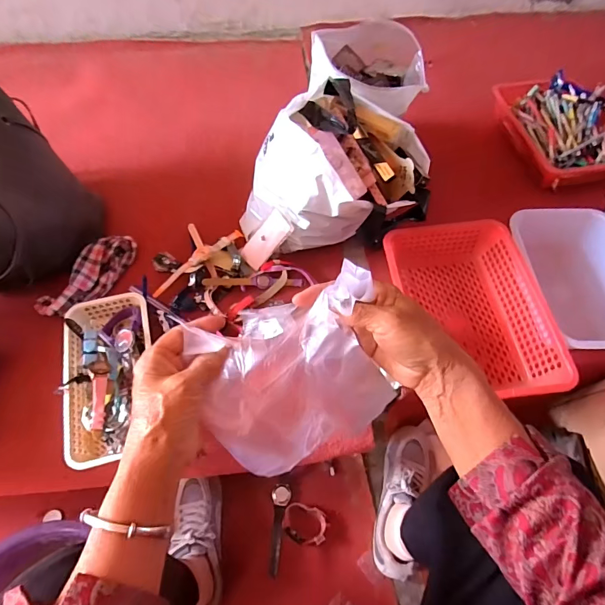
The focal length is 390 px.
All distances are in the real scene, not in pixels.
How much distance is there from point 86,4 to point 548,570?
5.568 feet

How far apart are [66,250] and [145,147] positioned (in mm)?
374

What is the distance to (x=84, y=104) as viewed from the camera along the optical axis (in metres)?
1.030

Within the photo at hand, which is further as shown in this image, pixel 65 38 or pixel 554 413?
pixel 65 38

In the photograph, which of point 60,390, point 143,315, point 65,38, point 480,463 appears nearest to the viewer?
point 480,463

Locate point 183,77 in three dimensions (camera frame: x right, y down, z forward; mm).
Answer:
(-345, -654, 1137)

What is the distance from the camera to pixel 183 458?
0.300 m

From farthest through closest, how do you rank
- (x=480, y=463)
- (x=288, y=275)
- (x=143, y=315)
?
1. (x=288, y=275)
2. (x=143, y=315)
3. (x=480, y=463)

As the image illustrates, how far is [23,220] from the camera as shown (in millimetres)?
644

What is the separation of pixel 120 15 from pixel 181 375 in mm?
1449

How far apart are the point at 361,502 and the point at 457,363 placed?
52.6cm

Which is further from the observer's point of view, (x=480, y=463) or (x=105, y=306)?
(x=105, y=306)

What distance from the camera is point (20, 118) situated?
71.7cm

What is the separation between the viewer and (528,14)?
136.9 cm

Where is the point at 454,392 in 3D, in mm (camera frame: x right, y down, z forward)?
(120, 72, 310)

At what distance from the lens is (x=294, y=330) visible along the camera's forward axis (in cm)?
32.7

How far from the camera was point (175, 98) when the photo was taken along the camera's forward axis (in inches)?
42.59

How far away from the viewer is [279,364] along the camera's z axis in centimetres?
33.1

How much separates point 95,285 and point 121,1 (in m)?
1.065

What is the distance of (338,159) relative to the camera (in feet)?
2.060

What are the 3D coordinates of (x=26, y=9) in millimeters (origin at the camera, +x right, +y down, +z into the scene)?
(-854, -908, 1210)

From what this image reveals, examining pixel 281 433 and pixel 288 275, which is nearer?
pixel 281 433

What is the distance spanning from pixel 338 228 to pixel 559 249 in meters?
0.466
